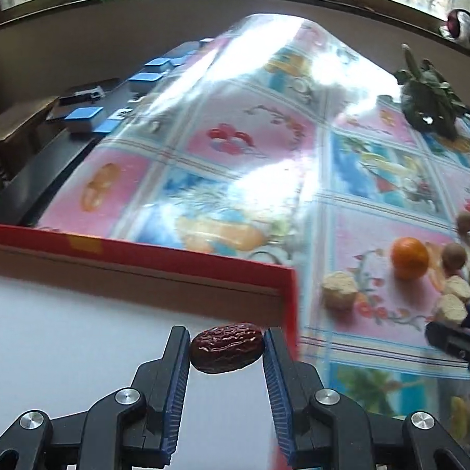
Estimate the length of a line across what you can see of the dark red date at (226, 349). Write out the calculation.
Actual size ≈ 1.8 cm
Endpoints: (223, 325), (229, 372)
Size in the image = √((229 - 223)² + (372 - 325)²) = 47 px
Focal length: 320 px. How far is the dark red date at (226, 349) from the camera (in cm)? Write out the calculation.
Depth = focal length × actual size / size in the image = 320 × 1.8 / 47 = 12.3 cm
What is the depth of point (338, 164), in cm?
31.4
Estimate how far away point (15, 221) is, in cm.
23.8
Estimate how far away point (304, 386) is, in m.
0.09
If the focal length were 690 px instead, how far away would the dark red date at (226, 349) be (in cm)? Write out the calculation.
Depth = focal length × actual size / size in the image = 690 × 1.8 / 47 = 26.4 cm
